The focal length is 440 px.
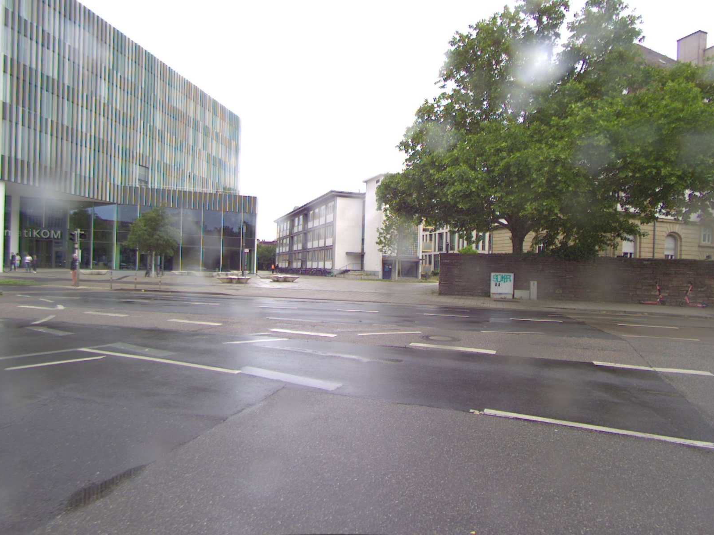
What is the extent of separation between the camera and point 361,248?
60972 mm

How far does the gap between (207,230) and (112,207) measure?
11.3 meters

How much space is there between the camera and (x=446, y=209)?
96.9 ft

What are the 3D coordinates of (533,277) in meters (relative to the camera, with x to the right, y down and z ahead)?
(9.47, 0.53, 24.16)

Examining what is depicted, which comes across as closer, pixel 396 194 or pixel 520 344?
pixel 520 344

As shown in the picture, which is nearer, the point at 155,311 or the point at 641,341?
the point at 641,341

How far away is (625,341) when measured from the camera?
8.50 m

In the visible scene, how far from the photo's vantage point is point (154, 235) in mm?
35148

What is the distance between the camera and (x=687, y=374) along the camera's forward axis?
625cm

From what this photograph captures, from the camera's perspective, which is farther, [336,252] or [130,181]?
[336,252]

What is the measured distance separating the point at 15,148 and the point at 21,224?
1256 cm

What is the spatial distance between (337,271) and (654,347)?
1950 inches

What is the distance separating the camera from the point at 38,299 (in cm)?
1233

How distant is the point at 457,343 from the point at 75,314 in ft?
27.1

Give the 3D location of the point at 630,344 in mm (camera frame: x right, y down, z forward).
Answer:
(4932, 1347, 8168)

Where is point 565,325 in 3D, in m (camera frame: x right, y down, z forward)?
(5.03, 1.34, 10.88)

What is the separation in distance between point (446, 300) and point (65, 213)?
161ft

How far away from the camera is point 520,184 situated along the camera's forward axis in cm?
1976

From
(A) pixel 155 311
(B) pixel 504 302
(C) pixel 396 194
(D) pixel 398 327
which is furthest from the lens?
(C) pixel 396 194

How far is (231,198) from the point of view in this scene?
187 feet

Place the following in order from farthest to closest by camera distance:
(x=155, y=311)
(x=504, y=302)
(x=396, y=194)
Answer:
(x=396, y=194) > (x=504, y=302) > (x=155, y=311)

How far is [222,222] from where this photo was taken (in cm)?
5681

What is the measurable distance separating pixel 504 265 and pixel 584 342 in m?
17.0
